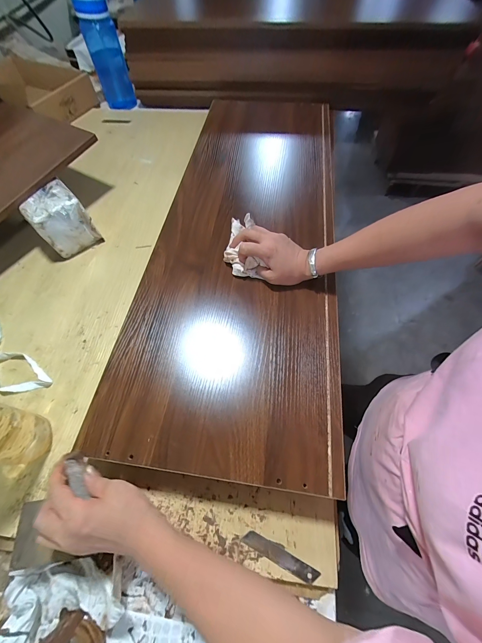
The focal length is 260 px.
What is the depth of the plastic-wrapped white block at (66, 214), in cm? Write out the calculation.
Endpoints: (37, 190), (84, 250)
Actual size ≈ 16.8 cm
Apparent size = √((84 - 37)² + (250 - 190)²) = 76 px
Depth = focal length × actual size / apparent size = 260 × 16.8 / 76 = 57.5 cm
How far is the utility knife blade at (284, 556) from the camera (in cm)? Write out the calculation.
Endpoints: (244, 534), (317, 578)
Actual size ≈ 10.8 cm
Apparent size = √((317 - 244)² + (578 - 534)²) = 85 px
Depth = focal length × actual size / apparent size = 260 × 10.8 / 85 = 33.0 cm
